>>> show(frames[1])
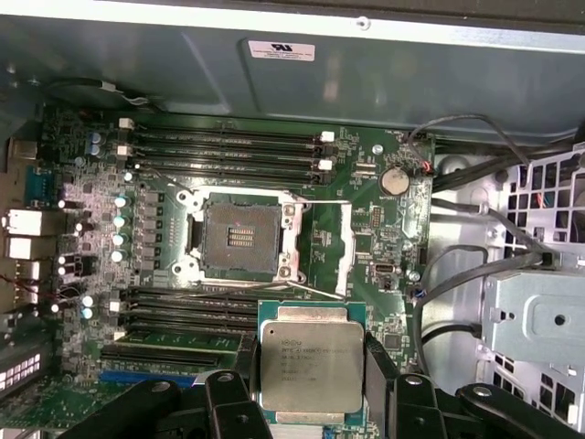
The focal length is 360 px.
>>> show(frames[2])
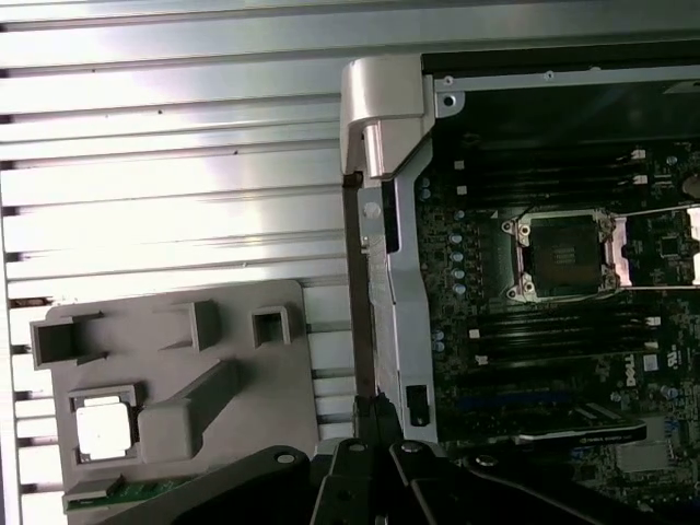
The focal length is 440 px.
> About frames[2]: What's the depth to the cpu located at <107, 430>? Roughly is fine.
14 in
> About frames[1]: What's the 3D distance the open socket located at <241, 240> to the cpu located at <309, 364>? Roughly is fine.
6 in
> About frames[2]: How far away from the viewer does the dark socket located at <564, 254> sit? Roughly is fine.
14 in
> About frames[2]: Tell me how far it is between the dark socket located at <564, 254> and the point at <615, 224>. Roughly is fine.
2 in
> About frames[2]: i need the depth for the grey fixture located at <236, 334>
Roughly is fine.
14 in
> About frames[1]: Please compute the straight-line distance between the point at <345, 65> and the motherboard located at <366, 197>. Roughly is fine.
5 in
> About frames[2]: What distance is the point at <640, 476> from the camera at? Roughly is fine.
14 in
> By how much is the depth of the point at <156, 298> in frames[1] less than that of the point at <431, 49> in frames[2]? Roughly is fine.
4 in
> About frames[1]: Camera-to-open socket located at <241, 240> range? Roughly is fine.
11 in
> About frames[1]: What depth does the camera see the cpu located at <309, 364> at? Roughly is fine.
6 in
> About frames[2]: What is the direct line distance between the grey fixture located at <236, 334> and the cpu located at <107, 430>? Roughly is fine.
5 in
